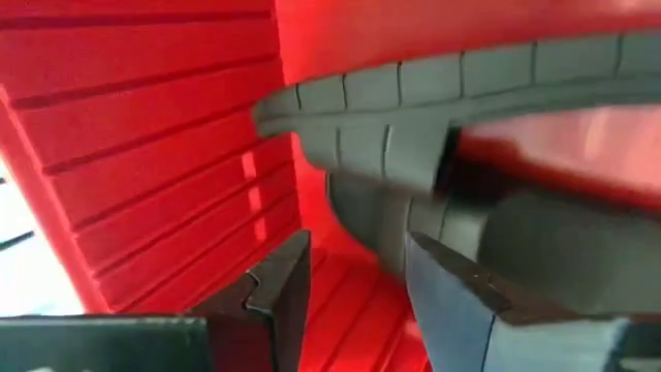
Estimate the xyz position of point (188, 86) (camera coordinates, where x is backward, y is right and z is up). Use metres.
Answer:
(-0.186, -0.081, 0.057)

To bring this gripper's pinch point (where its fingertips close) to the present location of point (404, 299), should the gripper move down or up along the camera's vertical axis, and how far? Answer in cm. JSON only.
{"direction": "down", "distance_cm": 6.7}

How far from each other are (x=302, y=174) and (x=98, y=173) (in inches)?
6.23

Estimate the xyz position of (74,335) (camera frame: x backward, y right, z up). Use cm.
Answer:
(-3.4, -2.7, -1.5)

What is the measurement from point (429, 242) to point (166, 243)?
165mm

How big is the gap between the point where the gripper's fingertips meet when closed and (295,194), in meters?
0.196

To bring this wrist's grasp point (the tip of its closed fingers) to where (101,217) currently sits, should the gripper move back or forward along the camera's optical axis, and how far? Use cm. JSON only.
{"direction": "forward", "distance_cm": 5.4}

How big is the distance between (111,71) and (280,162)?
139mm

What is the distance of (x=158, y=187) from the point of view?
18.5cm

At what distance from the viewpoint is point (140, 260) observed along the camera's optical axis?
0.613 ft

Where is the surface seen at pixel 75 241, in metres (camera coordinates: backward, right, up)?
(-0.157, -0.122, -0.025)

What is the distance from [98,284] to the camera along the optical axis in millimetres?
170

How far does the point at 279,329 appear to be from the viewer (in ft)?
0.204

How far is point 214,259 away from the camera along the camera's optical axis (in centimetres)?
23.3

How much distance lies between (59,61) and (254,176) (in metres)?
0.133

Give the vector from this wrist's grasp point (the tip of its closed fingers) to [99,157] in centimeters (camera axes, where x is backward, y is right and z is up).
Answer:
(-4.8, -12.1, 3.4)

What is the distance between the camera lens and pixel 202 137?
203 mm

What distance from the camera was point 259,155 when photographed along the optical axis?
25.1cm

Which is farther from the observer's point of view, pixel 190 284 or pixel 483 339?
pixel 190 284

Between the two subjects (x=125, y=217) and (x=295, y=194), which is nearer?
(x=125, y=217)

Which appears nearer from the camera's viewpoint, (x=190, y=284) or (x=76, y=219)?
(x=76, y=219)

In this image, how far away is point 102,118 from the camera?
0.507 ft

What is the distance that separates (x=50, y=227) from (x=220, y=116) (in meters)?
0.105

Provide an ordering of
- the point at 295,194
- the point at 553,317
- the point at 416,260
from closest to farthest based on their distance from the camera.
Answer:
the point at 553,317 < the point at 416,260 < the point at 295,194

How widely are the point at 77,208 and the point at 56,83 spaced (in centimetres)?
5.6

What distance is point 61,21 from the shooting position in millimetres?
134

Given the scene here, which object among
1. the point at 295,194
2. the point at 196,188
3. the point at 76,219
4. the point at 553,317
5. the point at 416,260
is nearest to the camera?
the point at 553,317
